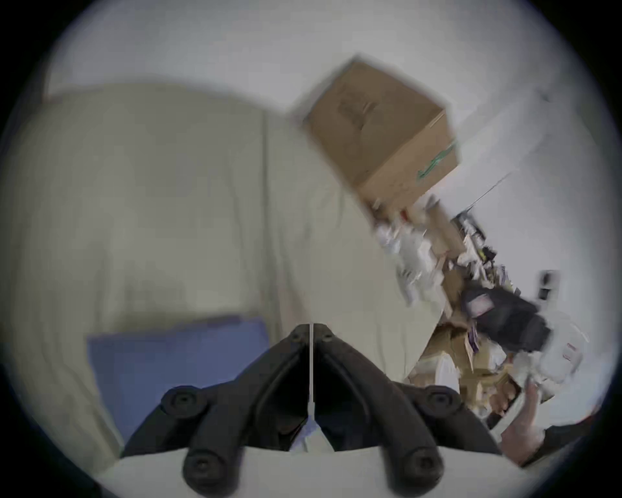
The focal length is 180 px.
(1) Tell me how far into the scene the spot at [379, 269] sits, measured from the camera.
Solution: 0.59 metres
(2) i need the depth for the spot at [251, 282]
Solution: 0.29 metres
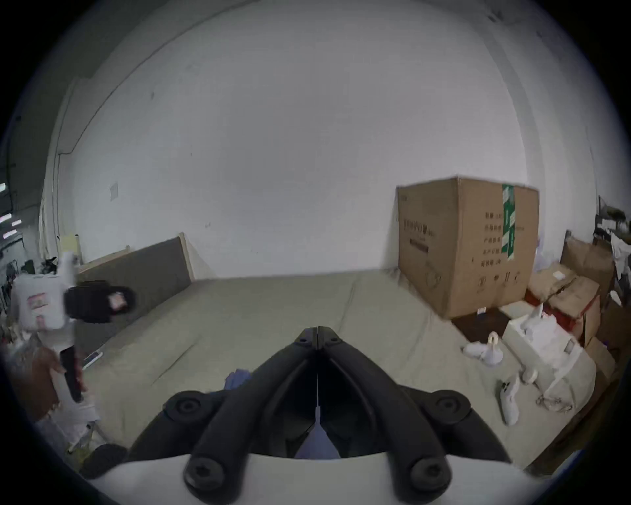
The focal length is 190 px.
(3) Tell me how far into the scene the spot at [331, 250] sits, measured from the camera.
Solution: 1.14 metres
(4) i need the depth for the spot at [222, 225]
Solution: 1.16 metres
